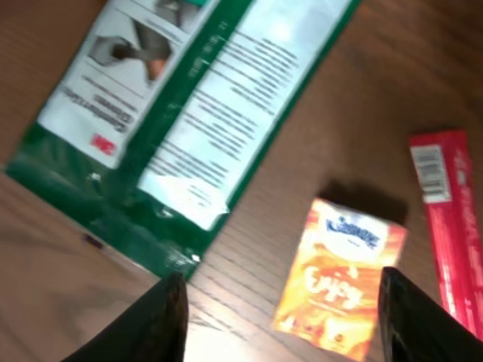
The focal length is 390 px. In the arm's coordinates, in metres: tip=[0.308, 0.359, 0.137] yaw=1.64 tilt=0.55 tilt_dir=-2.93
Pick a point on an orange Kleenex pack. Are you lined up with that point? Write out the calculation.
Orange Kleenex pack: pixel (350, 246)
Where the gripper would land: (296, 250)
Gap right in the image ≈ 0.029 m
Gap up in the image ≈ 0.003 m
Image right, in the arm's axes = (cos(yaw), sin(yaw)) = (cos(1.64), sin(1.64)) = (-0.069, 0.998)
Image up, in the arm's axes = (-sin(yaw), cos(yaw)) = (-0.998, -0.069)
Move = gap right · image right + gap up · image up = 0.029 · (-0.069, 0.998) + 0.003 · (-0.998, -0.069) = (-0.005, 0.029) m
Goal = tip + move = (0.308, 0.359) + (-0.005, 0.029) = (0.303, 0.388) m
Distance to move = √((-0.005)² + 0.029²) = 0.029 m
Lined up (within 0.02 m)? 0.029 ≥ 0.02, so no
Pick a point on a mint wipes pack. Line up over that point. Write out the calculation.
Mint wipes pack: pixel (219, 24)
Where the gripper would land: (296, 250)
Gap right in the image ≈ -0.047 m
Gap up in the image ≈ 0.134 m
Image right, in the arm's axes = (cos(yaw), sin(yaw)) = (cos(1.64), sin(1.64)) = (-0.069, 0.998)
Image up, in the arm's axes = (-sin(yaw), cos(yaw)) = (-0.998, -0.069)
Move = gap right · image right + gap up · image up = -0.047 · (-0.069, 0.998) + 0.134 · (-0.998, -0.069) = (-0.130, -0.056) m
Goal = tip + move = (0.308, 0.359) + (-0.130, -0.056) = (0.178, 0.303) m
Distance to move = √((-0.130)² + (-0.056)²) = 0.142 m
Already lined up (within 0.02 m)? 0.142 ≥ 0.02, so no
